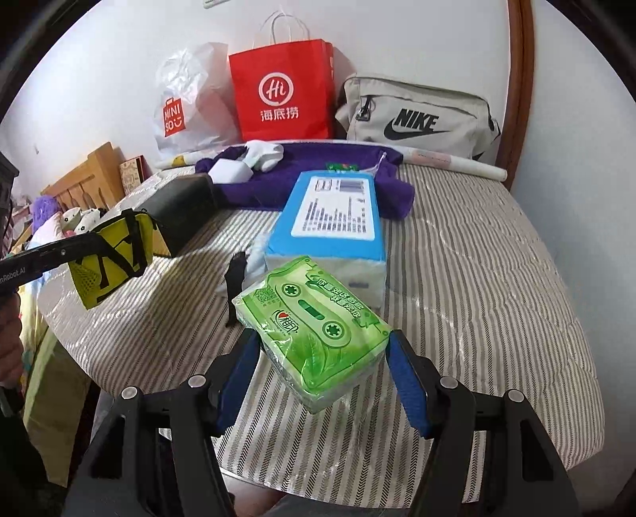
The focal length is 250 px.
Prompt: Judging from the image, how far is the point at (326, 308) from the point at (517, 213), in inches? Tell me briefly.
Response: Approximately 16.6 inches.

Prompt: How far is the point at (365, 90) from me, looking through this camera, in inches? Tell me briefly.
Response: Approximately 16.5 inches.

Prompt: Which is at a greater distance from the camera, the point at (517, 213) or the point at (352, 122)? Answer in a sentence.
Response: The point at (352, 122) sits farther back.

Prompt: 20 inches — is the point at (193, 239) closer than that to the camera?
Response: yes

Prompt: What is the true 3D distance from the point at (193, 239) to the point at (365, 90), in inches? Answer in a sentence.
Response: It's about 17.9 inches.

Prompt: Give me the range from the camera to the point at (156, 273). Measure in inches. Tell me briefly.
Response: 9.9 inches.

